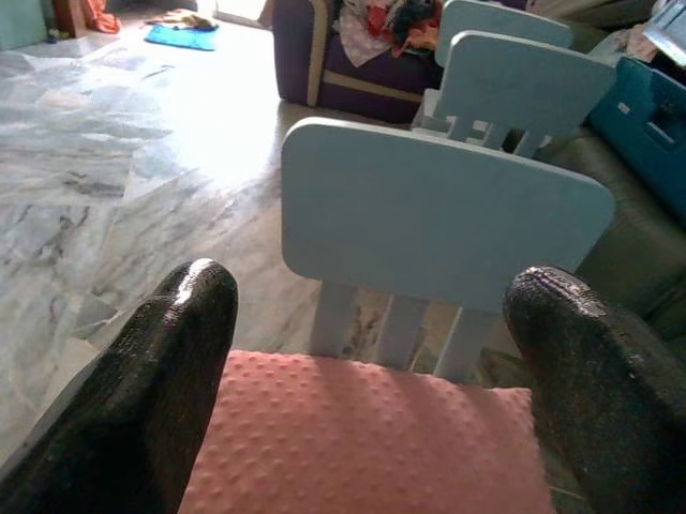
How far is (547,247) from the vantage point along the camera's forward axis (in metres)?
0.484

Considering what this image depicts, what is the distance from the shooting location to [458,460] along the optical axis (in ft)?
1.502

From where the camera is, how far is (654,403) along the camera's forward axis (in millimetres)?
60

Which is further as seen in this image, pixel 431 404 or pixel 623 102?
pixel 623 102

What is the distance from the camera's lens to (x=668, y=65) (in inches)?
38.17

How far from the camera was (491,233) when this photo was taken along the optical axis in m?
0.475

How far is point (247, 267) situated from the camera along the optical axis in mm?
1127

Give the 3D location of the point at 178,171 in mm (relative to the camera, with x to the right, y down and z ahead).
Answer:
(-539, -261, 1388)

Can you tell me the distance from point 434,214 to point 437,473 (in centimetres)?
27.0

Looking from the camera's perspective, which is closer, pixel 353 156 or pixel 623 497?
pixel 623 497

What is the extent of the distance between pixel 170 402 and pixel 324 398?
44.6 cm

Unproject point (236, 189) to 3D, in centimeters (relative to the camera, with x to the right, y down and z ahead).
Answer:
(-34.9, -20.4, 137.5)

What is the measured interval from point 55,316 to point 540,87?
1156 millimetres

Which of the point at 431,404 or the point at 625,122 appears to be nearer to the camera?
the point at 431,404

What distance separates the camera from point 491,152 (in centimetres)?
44.6

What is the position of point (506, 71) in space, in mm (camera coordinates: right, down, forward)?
(338, -384, 913)

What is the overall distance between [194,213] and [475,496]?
1.056 metres

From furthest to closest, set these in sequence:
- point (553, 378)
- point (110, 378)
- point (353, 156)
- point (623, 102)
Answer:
point (623, 102)
point (353, 156)
point (553, 378)
point (110, 378)

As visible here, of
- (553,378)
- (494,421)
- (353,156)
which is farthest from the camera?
(494,421)

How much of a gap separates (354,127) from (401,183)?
7.4 cm

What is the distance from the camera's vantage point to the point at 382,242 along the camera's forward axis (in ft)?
1.578

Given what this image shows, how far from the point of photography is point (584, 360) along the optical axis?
74mm

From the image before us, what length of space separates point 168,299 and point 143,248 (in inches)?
44.89
